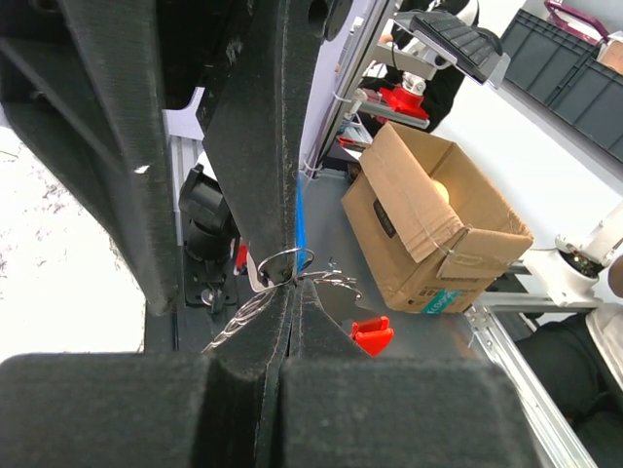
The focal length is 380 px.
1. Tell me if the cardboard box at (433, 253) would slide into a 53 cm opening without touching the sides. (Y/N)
Y.
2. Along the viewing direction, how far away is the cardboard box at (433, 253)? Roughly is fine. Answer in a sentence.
The cardboard box at (433, 253) sits 54 cm from the camera.
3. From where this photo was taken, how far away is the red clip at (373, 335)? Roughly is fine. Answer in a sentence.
Relative to the camera, the red clip at (373, 335) sits at a depth of 19 cm.
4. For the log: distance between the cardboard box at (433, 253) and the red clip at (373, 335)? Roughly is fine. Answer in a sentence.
The Euclidean distance from the cardboard box at (433, 253) to the red clip at (373, 335) measures 37 cm.
